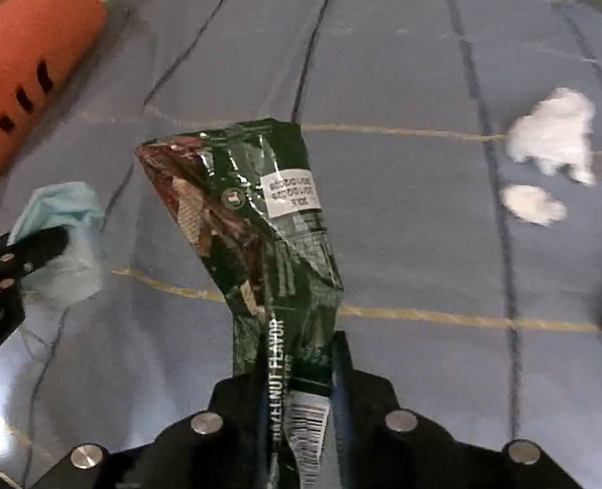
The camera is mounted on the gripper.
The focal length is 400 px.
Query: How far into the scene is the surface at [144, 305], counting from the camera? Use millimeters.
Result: Close to 266 mm.
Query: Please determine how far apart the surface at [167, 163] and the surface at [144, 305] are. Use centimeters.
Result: The distance is about 17.7 cm.
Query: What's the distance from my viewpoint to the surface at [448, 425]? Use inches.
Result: Maybe 7.9 in.
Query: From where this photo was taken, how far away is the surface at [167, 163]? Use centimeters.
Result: Maybe 11.8 cm.
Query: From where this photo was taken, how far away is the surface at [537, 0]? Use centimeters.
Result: It's roughly 40.2 cm from the lens.
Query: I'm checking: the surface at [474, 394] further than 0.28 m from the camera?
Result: no
